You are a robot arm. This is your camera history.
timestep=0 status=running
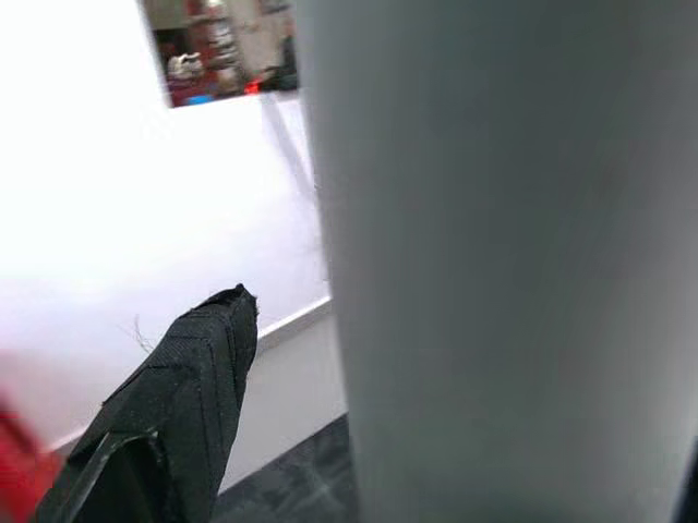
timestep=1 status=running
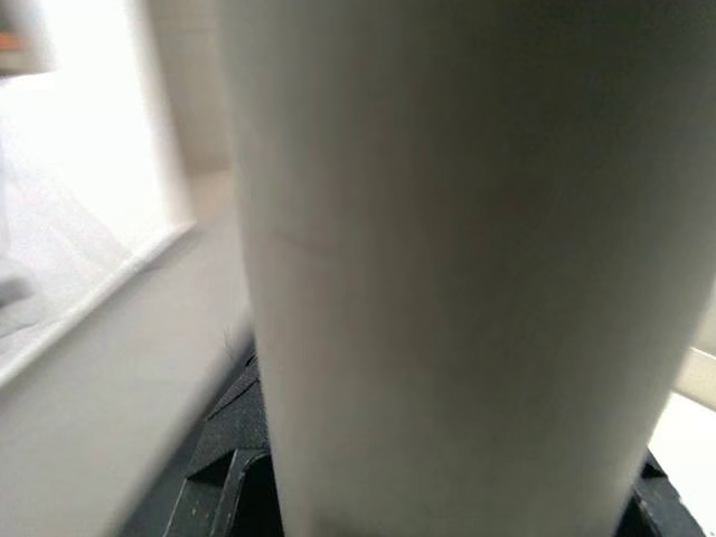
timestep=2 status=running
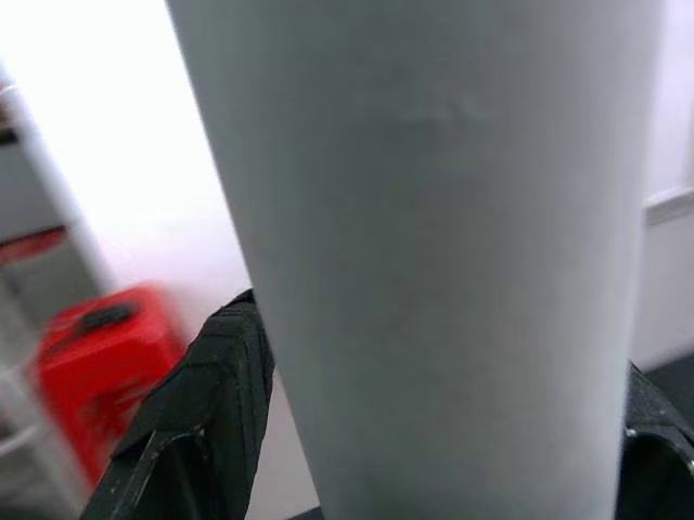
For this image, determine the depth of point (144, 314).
Its depth is about 33.0 in.

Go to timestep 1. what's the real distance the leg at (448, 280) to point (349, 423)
It's about 0.9 in.

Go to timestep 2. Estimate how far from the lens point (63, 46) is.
I'd say 29.6 in.

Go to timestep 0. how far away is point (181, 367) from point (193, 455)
approx 0.6 in

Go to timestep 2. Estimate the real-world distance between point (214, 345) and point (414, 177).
roughly 1.9 in

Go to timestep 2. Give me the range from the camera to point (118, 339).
The camera is 30.9 in from point (118, 339).

